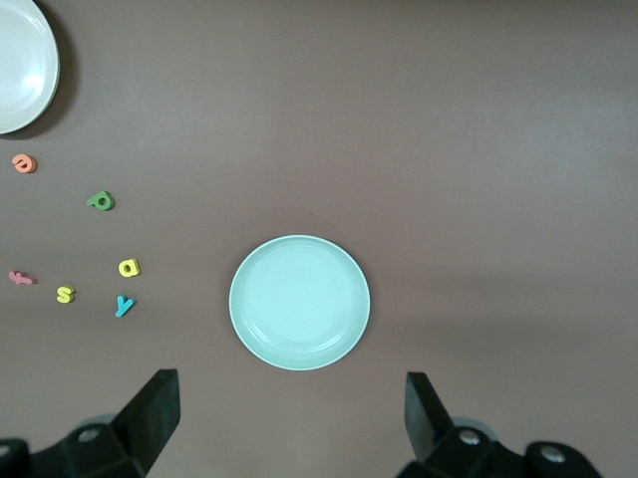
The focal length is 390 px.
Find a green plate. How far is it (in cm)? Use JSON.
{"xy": [300, 294], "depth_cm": 56.1}
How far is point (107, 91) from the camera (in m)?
0.525
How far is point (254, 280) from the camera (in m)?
0.557
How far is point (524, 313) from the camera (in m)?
0.563
